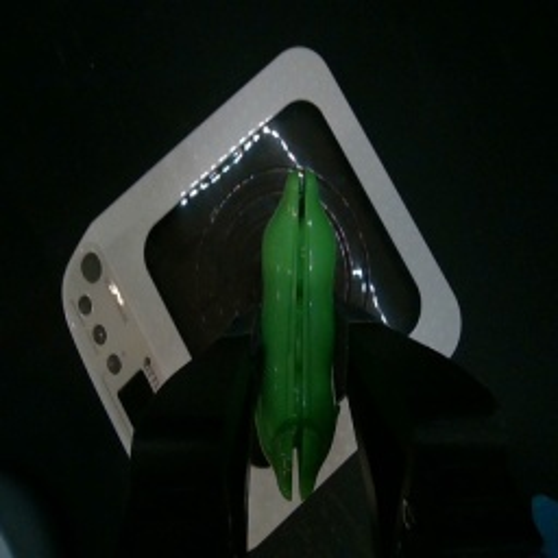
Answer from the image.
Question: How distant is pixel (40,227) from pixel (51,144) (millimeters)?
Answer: 38 mm.

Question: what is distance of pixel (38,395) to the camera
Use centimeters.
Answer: 19.9 cm.

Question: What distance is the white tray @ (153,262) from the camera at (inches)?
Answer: 7.5 in.

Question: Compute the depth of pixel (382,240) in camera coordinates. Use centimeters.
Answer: 18.9 cm.

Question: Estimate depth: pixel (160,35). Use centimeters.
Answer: 20.5 cm.

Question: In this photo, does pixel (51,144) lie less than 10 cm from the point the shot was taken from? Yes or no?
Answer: No.

